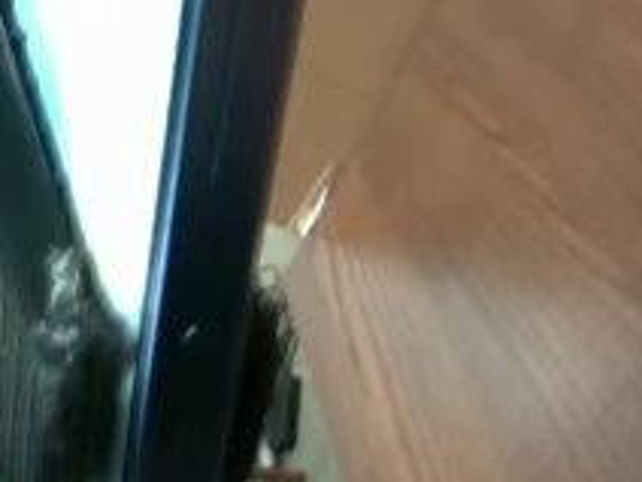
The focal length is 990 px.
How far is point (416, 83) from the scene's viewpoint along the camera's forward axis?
0.856 m

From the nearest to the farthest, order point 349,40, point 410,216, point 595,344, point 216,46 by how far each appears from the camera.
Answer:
1. point 216,46
2. point 595,344
3. point 410,216
4. point 349,40

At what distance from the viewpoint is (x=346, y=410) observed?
0.778 meters

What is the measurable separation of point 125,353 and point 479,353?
0.598m

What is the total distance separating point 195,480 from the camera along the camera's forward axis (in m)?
0.073

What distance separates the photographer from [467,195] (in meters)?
0.730

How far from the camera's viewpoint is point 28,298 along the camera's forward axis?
2.92 inches

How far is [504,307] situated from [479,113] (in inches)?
6.48

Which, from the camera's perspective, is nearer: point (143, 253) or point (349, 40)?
point (143, 253)

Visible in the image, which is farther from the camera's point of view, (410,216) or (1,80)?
(410,216)

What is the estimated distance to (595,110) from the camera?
63.9 cm

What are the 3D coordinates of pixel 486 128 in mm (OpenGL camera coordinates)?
(112, 79, -740)

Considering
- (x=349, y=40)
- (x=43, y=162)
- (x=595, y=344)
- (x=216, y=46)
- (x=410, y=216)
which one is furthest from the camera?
(x=349, y=40)

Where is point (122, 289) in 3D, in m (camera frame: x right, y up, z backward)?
(-0.014, -0.004, -0.070)

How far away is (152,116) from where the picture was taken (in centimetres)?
6.4

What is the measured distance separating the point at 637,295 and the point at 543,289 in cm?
7.4

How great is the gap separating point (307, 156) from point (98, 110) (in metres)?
0.860

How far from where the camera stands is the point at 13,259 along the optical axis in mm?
76

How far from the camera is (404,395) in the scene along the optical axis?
2.342 feet

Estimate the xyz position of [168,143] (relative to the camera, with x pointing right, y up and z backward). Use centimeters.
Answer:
(-1.0, 0.6, -6.3)

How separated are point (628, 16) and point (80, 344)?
0.619 metres
